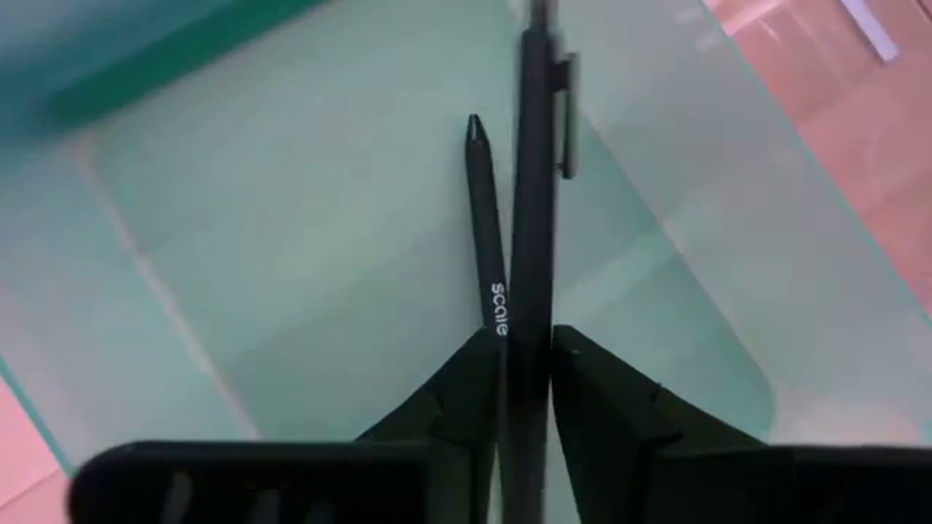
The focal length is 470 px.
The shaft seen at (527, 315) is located 1.5 cm from the end effector's fingertips.
